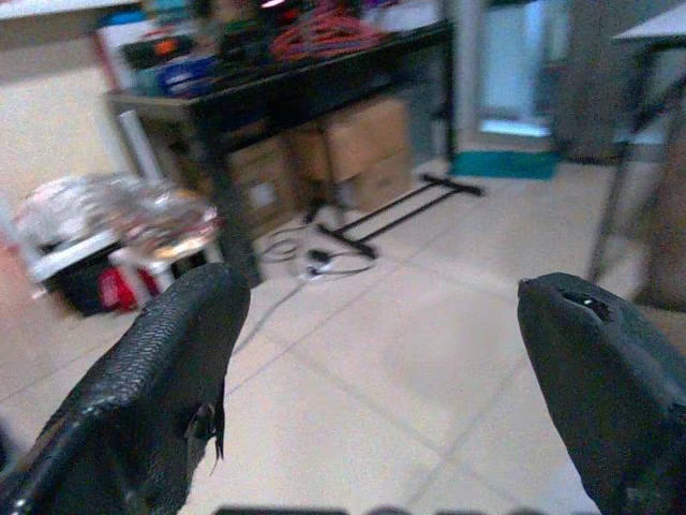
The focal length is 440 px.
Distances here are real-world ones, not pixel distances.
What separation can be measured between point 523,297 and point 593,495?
0.139 feet

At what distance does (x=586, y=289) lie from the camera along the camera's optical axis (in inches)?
3.49

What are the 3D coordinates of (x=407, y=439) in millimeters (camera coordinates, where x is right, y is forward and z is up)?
(129, 1002, -418)

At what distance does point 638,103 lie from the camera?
3.410 feet

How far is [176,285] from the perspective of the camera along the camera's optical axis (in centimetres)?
9.6

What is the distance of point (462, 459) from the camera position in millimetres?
948

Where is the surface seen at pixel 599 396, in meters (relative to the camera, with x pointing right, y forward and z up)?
(0.040, 0.070, -0.022)

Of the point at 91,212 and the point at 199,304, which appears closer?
the point at 199,304

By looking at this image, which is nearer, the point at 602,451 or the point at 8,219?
the point at 602,451

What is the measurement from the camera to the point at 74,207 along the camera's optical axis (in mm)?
1495

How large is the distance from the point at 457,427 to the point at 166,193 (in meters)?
1.025

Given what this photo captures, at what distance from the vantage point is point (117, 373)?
62 mm

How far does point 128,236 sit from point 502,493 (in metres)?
1.213

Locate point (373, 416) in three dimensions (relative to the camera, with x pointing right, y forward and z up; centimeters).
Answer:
(5.3, 105.9, -38.7)

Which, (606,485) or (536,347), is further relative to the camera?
(536,347)

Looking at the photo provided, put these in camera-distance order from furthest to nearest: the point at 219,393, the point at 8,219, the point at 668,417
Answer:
the point at 8,219
the point at 219,393
the point at 668,417

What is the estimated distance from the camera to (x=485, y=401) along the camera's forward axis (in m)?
1.049

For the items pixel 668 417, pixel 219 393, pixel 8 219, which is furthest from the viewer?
pixel 8 219

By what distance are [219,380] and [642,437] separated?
0.069 m

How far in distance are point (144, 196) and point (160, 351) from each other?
4.475 ft

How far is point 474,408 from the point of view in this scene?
1040mm

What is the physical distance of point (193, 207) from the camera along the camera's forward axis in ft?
4.510

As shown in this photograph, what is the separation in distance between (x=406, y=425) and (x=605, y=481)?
3.374ft
